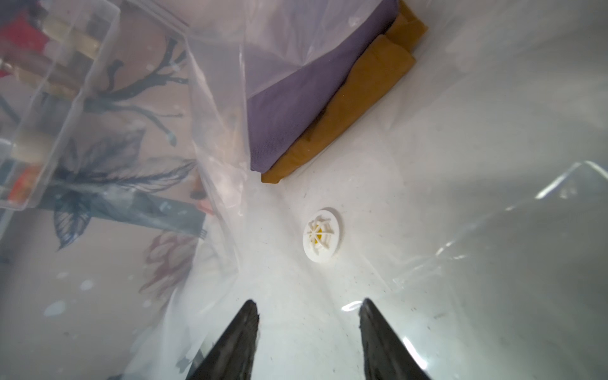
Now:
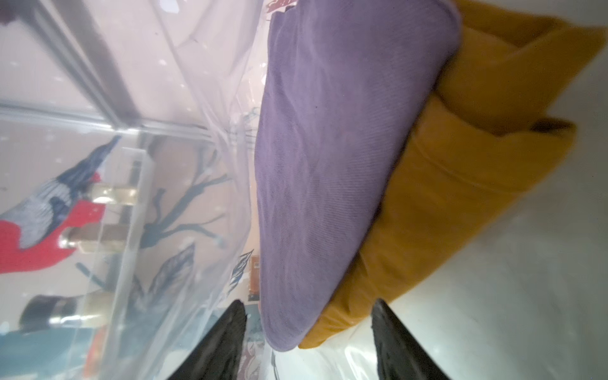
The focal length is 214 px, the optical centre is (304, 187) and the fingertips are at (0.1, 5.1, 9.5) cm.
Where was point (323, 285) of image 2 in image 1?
[303, 121]
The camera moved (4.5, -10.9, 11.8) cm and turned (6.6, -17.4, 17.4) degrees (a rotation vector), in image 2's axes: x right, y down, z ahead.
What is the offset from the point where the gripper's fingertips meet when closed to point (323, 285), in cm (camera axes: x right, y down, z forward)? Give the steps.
In image 1: (303, 121)
Lens distortion: small, but non-square pixels can throw off triangulation
Depth by eye ≈ 13.9 cm
Right of the camera ≈ 1.2 cm
Down from the camera ≈ 5.9 cm
From the fingertips = (right, down, depth) − fingertips = (1.2, 5.9, 13.9) − (0.1, 5.1, 9.5) = (1.1, 0.8, 4.4) cm
Would the fingertips close on that exact spot? no
